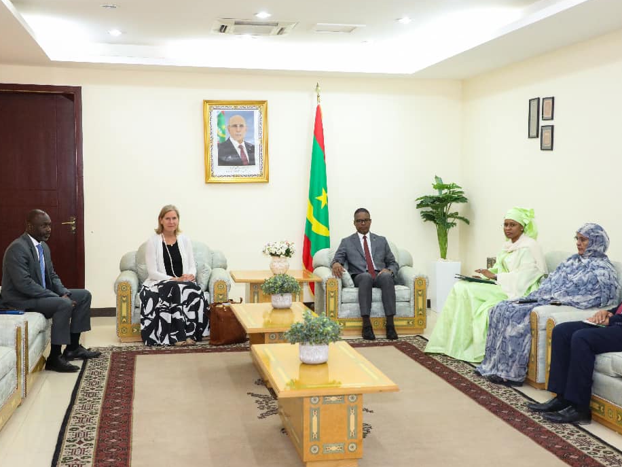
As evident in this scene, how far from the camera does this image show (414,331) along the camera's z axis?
7563 mm

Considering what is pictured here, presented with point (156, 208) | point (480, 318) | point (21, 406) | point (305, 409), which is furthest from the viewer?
point (156, 208)

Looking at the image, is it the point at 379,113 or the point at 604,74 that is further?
the point at 379,113

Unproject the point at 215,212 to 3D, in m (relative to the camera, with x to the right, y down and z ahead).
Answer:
(-1.15, -0.25, 8.78)

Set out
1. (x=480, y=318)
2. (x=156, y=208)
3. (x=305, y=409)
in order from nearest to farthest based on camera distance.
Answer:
(x=305, y=409)
(x=480, y=318)
(x=156, y=208)

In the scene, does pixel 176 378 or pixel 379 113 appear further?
pixel 379 113

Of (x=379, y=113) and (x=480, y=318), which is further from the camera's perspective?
(x=379, y=113)

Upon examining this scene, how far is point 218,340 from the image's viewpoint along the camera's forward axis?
22.9 ft

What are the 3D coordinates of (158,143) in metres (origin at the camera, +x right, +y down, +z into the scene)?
(-1.80, -1.06, 8.60)

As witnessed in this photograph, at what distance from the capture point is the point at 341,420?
3949 mm

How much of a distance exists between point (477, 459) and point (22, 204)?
6214mm

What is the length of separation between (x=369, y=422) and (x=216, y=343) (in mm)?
2646

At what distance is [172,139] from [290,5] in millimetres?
2878

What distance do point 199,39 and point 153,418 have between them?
451 centimetres

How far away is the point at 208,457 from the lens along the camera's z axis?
4.11 m

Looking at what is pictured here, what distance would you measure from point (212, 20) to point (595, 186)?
386 cm

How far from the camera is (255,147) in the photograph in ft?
28.9

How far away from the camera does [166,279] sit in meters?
7.11

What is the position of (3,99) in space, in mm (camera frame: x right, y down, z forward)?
(-3454, -1504, 8239)

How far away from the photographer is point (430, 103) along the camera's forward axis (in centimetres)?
923

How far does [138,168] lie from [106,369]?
3129 mm

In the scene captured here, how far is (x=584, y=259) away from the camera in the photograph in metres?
5.61

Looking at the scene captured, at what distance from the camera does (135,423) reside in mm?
4707
